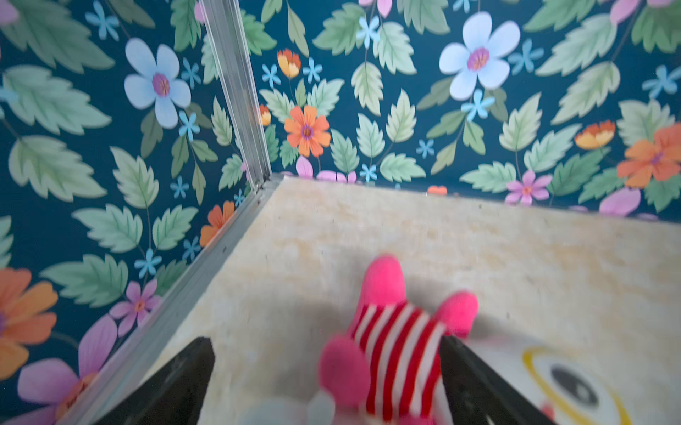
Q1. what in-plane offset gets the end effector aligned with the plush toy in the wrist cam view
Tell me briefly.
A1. 3.5 centimeters right and 7.6 centimeters down in the gripper's frame.

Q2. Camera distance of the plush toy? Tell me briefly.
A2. 16.8 centimeters or so.

